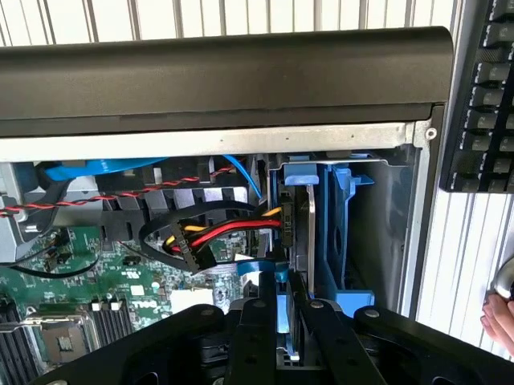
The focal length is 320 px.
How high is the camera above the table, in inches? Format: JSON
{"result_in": 12.2}
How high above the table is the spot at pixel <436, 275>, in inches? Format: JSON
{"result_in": 0.0}
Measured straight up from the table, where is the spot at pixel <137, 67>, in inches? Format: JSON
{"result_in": 6.8}
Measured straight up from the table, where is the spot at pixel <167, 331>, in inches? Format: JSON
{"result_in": 9.4}
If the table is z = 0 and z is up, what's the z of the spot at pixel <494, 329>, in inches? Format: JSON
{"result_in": 0.8}
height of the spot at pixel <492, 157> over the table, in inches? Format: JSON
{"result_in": 1.3}
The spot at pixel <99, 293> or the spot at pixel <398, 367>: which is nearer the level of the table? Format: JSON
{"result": "spot at pixel <99, 293>"}
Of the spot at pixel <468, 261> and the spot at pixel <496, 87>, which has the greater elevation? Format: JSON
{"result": "spot at pixel <496, 87>"}
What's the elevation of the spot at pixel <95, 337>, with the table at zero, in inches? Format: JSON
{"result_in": 1.0}
